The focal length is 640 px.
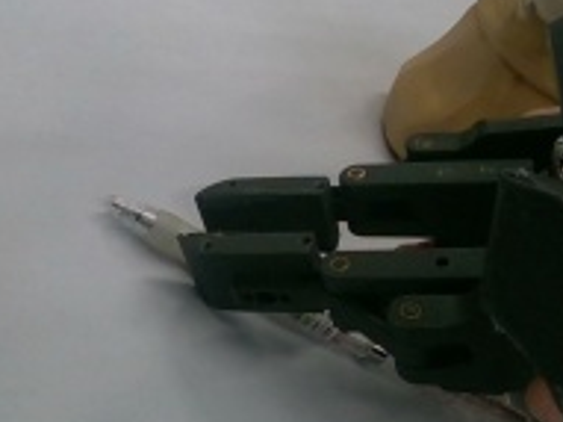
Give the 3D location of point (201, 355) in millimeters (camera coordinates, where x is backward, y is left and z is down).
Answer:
(-179, 23, 40)

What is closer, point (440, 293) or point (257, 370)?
point (440, 293)

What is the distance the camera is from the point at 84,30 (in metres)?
0.24

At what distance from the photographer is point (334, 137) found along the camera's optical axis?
10.82 inches

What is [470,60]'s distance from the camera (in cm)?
25.8

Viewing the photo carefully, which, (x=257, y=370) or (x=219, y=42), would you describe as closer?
(x=257, y=370)

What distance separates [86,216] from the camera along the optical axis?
0.614ft

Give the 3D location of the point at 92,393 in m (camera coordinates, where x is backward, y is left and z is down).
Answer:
(-0.156, 0.047, 0.046)

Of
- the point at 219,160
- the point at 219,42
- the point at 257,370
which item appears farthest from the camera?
the point at 219,42

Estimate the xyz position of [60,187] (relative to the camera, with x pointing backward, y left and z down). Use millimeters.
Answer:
(-188, 68, -7)

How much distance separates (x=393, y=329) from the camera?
0.15 m

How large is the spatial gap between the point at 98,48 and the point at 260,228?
101 millimetres

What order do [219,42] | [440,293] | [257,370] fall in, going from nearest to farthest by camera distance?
[440,293] → [257,370] → [219,42]

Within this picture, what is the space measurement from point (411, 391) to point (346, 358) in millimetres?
23

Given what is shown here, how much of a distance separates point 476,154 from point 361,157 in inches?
3.37

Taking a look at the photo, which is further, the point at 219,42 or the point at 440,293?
the point at 219,42

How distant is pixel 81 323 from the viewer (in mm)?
165

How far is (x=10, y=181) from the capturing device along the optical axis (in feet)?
0.59

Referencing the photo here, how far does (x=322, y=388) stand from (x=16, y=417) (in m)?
0.09

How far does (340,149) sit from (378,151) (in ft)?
0.07

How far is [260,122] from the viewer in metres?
0.26

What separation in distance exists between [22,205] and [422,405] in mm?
137

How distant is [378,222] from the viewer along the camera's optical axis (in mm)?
197
